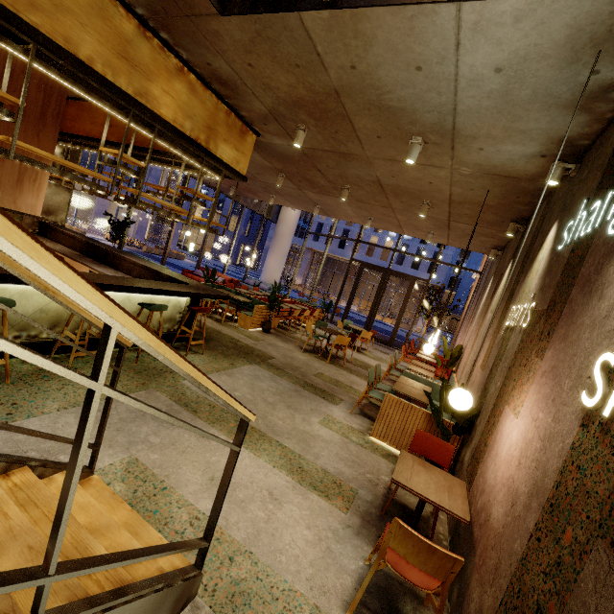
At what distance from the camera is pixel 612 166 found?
2.61 m

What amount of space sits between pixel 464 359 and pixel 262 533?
6.95 meters

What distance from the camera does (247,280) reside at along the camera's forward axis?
17953mm

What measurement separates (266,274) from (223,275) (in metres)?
4.83

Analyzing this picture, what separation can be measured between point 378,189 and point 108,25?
5479mm

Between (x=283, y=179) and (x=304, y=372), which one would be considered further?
(x=283, y=179)

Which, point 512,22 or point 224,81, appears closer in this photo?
point 512,22

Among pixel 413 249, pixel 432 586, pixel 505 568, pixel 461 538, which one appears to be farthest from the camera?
pixel 413 249

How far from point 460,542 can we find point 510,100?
4436mm

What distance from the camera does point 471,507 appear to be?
290 centimetres

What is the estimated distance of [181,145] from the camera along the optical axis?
524cm

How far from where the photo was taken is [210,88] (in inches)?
197

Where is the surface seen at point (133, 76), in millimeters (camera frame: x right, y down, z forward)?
(-2280, -3039, 4043)

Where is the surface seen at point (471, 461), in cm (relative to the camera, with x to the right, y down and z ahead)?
(188, 177, 350)

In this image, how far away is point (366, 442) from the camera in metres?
4.80

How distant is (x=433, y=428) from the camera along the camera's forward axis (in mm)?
4598

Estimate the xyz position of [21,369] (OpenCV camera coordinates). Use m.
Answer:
(-3.51, 0.77, 3.78)

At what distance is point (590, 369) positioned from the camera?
174cm

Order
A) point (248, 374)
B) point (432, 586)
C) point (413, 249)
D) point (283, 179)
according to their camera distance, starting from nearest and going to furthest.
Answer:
point (432, 586) → point (248, 374) → point (283, 179) → point (413, 249)

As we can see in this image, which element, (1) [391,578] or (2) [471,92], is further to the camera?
(2) [471,92]

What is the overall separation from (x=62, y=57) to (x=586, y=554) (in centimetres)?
572

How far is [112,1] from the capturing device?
3598mm

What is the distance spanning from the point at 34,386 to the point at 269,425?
2.85m
